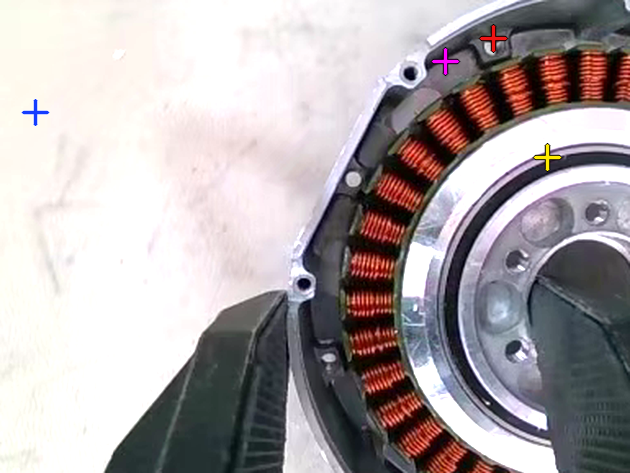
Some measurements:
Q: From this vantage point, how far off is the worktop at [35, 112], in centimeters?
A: approx. 15.3 centimeters
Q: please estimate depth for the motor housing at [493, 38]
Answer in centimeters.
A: approx. 11.2 centimeters
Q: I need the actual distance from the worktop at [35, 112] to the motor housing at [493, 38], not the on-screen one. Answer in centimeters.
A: approx. 10.4 centimeters
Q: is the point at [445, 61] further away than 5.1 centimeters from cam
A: yes
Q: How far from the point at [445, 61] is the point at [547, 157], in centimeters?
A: approx. 2.4 centimeters
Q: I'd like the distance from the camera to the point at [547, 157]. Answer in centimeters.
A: approx. 10.7 centimeters
